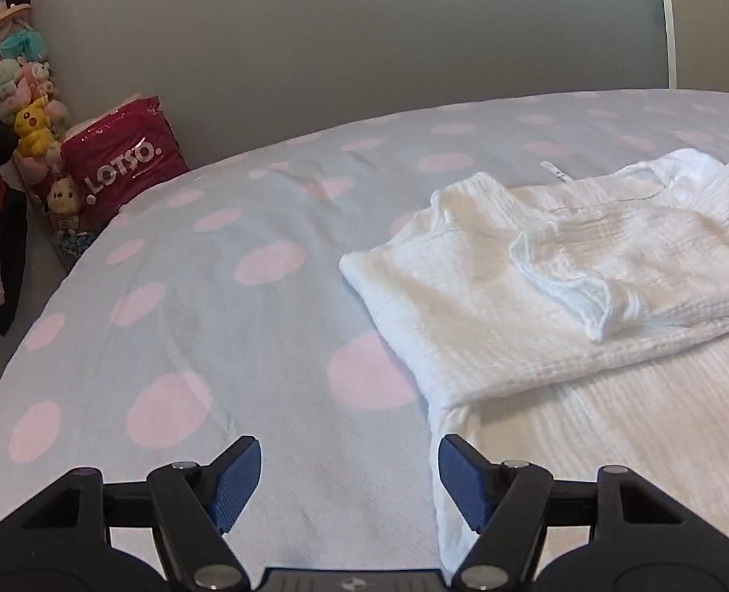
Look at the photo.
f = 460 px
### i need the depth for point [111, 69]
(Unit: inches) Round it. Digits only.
53

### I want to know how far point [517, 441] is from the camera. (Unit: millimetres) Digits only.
218

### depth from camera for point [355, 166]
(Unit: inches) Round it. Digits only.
24

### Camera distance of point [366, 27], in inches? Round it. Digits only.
56

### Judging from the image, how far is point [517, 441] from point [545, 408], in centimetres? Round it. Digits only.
3

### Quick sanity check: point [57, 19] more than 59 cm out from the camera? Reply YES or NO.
YES.

